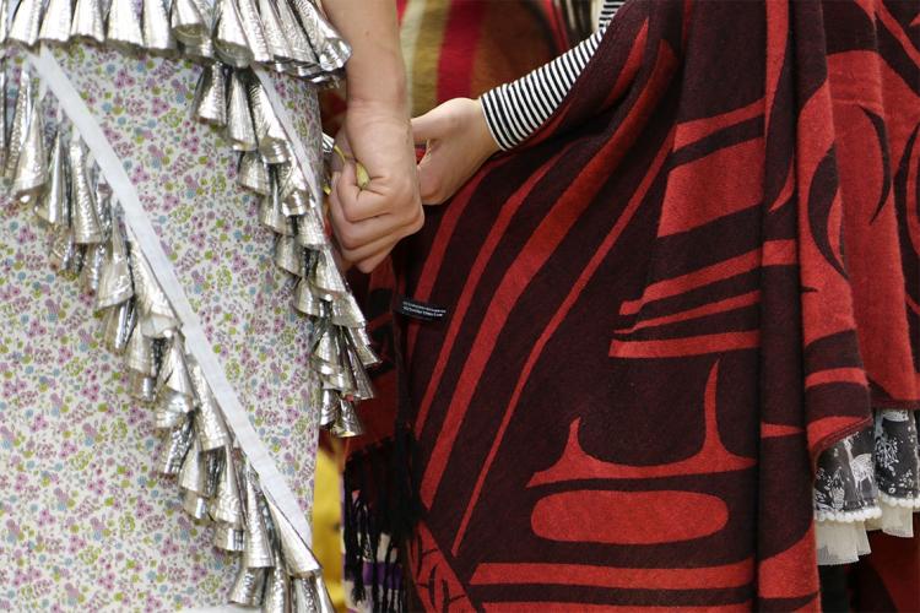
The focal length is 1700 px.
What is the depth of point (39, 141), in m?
1.235
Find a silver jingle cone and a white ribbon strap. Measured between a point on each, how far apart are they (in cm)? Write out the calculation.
Silver jingle cone: pixel (20, 121), depth ≈ 123.6 cm
White ribbon strap: pixel (174, 291), depth ≈ 127.0 cm
Gap across the image ≈ 16.2 cm
Depth gap = 127.0 - 123.6 = 3.4 cm
Straight-line distance = √(gap across the image² + depth gap²) = √(16.2² + 3.4²) = 16.6 cm
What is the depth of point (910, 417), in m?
1.444
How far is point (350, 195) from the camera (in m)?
1.388
